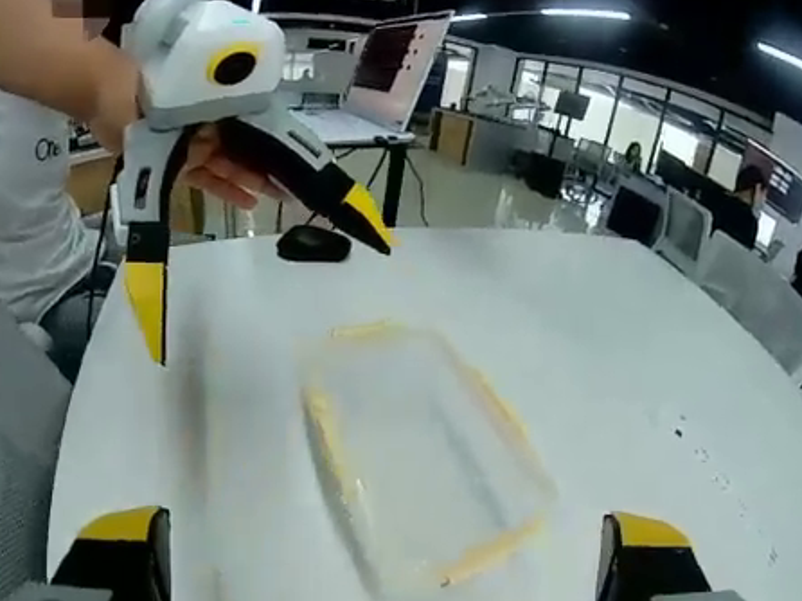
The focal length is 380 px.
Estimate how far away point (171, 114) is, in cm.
15.7
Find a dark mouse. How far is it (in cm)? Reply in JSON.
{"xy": [306, 242], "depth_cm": 49.1}
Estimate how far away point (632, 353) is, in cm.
42.4
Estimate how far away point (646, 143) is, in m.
3.70
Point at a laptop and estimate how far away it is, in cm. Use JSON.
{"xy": [398, 56], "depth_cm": 58.6}
